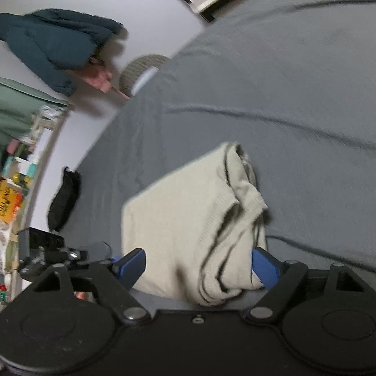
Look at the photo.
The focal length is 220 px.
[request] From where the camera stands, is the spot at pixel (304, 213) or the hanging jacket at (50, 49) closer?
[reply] the spot at pixel (304, 213)
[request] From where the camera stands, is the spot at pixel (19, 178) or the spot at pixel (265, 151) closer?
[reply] the spot at pixel (265, 151)
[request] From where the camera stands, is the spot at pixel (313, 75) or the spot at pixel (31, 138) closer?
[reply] the spot at pixel (313, 75)
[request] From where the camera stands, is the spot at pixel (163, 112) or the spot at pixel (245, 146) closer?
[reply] the spot at pixel (245, 146)
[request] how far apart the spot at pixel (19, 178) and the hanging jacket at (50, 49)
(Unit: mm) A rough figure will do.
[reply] 730 mm
